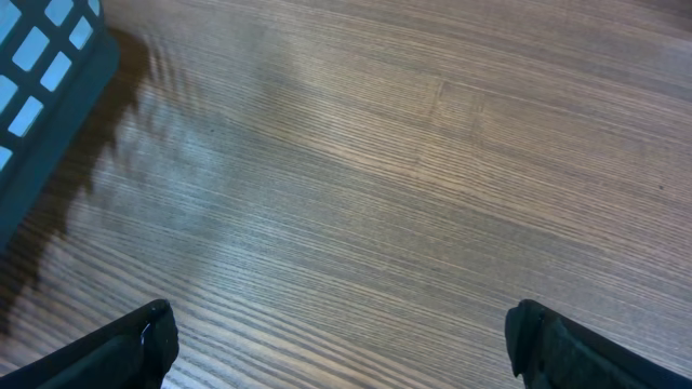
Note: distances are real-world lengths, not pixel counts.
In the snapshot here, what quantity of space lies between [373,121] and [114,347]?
0.247 meters

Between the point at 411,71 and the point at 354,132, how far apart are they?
7.8 cm

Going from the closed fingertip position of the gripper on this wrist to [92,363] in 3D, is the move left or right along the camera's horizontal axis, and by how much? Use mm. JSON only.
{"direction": "left", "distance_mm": 47}

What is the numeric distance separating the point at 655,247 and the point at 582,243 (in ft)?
0.181

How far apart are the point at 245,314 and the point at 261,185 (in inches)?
3.76

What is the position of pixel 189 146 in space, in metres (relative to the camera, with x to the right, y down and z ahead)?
(-0.126, -0.040, 0.281)

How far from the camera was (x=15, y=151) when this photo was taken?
0.229 m

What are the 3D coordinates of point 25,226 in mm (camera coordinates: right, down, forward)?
(-240, 23, 260)

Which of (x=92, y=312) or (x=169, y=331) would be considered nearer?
(x=169, y=331)

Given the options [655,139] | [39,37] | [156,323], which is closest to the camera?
[156,323]

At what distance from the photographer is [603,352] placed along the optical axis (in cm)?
6.6

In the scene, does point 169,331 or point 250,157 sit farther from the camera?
point 250,157

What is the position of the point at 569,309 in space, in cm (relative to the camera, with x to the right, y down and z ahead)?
(15.7, 8.1, 24.6)

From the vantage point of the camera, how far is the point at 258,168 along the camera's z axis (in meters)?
0.276

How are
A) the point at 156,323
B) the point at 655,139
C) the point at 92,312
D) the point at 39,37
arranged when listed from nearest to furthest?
the point at 156,323 → the point at 39,37 → the point at 92,312 → the point at 655,139

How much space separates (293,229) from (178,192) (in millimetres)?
94

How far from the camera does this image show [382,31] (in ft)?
1.043

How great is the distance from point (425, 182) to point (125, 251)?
0.230 meters

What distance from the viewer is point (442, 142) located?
0.284 meters

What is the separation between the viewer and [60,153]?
273mm

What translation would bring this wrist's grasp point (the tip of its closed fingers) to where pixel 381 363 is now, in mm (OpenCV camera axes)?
(24, 79, 139)

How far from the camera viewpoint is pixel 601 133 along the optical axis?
0.946 ft

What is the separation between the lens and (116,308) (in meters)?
0.243

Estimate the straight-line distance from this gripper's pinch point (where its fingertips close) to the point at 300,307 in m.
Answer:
0.159

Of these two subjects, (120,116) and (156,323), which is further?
(120,116)

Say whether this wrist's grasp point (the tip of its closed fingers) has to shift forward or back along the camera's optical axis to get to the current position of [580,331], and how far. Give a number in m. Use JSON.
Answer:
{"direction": "back", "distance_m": 0.021}

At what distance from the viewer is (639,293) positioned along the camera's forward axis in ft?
0.816
